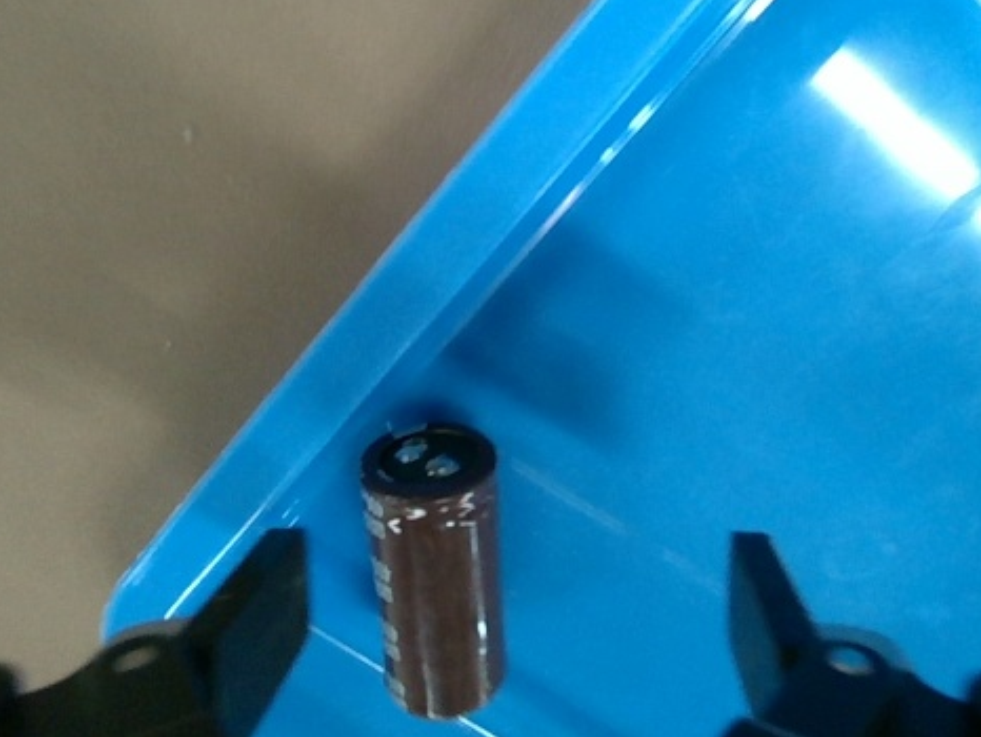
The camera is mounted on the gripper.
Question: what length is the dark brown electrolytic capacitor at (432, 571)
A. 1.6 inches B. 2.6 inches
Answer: B.

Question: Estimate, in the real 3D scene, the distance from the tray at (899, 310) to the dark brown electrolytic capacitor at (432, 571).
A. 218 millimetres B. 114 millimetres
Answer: B.

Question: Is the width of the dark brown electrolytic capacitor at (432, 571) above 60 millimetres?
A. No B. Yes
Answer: A.

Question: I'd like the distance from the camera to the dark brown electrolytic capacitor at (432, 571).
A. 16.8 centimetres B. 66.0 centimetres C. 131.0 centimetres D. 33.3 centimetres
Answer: A.

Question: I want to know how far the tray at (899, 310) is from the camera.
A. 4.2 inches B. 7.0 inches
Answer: B.

